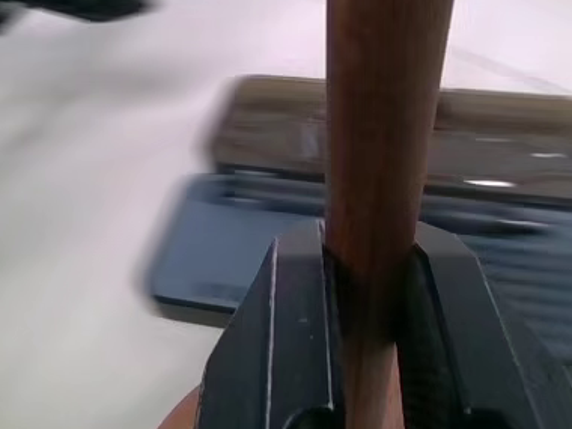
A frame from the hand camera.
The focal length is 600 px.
Measure how far pixel <422, 119> and pixel <283, 310> are from each other. In mm, please. My estimate is 27 mm.
is pixel <422, 119> nearer to camera compared to pixel <139, 322>
Answer yes or no. Yes.
delta depth pixel <243, 122> vs pixel <446, 267> (mm)? The gap is 262 mm.
Say the depth of pixel <437, 334>. In mm, please. Roughly 66 mm.
Please tell me the depth of pixel <244, 119> as seen from the camera. In mm, please. Approximately 339 mm.
Compute the depth of pixel <283, 310> in camera coordinates. In mm, please. The camera is 70 mm from pixel <283, 310>.
Pixel <446, 267> and pixel <139, 322>: distance (mm)? It comes to 206 mm.
